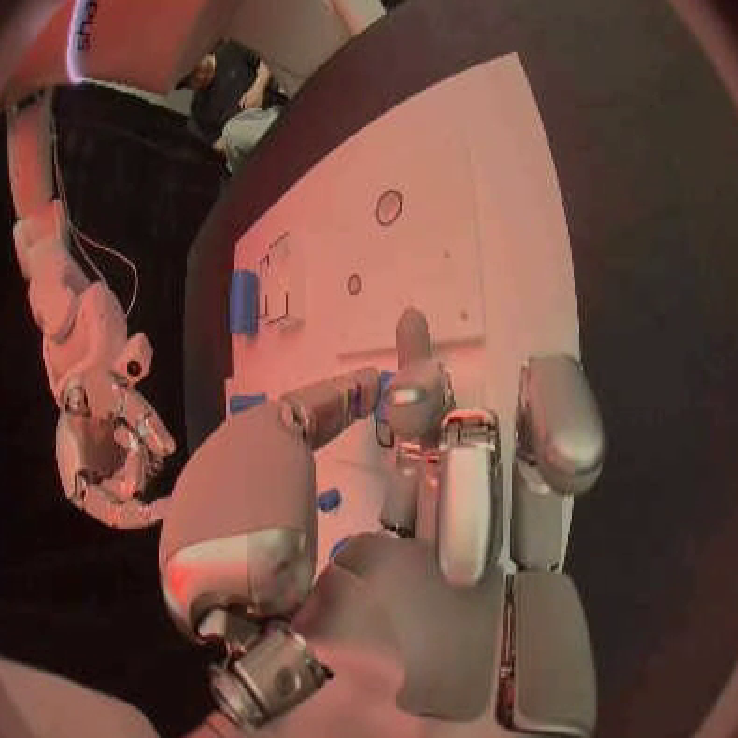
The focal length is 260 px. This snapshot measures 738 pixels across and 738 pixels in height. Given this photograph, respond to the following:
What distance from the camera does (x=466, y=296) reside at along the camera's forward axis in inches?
5.28

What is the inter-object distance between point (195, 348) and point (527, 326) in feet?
1.954

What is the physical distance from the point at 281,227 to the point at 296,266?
75 millimetres

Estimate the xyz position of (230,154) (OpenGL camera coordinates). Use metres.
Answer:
(-0.645, 0.824, -0.942)

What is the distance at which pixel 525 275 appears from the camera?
0.119 m

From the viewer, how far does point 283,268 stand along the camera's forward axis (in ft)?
0.733

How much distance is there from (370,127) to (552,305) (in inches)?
7.34

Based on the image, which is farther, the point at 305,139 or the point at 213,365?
the point at 213,365

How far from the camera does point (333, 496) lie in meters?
0.198

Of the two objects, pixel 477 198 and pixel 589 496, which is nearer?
pixel 589 496

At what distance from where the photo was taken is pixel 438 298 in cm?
14.4

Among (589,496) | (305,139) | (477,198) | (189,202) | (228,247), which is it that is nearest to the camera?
(589,496)

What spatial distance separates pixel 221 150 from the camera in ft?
3.689

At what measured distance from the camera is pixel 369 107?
0.192m

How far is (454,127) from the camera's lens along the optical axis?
0.141 metres

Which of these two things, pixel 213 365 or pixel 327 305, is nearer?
pixel 327 305

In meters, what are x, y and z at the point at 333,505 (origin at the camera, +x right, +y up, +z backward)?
(-0.030, -0.090, -0.197)

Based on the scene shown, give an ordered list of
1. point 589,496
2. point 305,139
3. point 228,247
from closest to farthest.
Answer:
1. point 589,496
2. point 305,139
3. point 228,247

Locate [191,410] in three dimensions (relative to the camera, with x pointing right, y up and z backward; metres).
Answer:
(-0.421, -0.072, -0.512)

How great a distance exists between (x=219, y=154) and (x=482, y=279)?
1668 millimetres

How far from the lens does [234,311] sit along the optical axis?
26.2 cm

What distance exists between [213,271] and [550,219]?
50.6 cm

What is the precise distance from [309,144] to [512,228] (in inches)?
9.47
